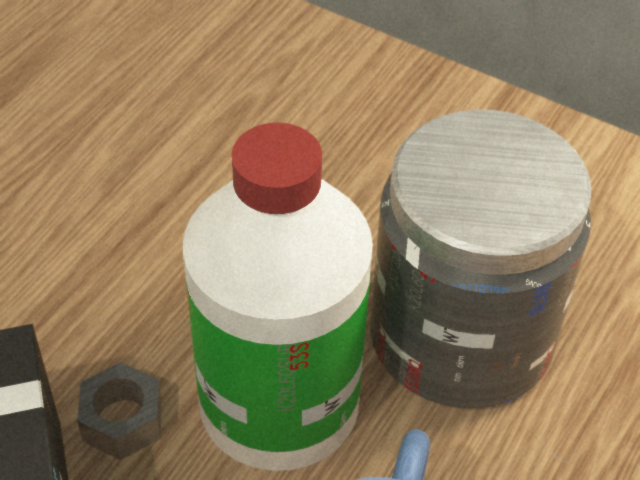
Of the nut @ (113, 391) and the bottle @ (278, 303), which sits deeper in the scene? the nut
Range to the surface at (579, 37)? 72 cm
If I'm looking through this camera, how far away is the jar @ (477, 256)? 43 cm
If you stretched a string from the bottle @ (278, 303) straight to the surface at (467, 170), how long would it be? 10 cm
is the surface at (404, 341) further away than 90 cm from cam no
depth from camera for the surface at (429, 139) 46 cm
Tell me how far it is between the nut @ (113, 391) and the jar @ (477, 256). 17 cm
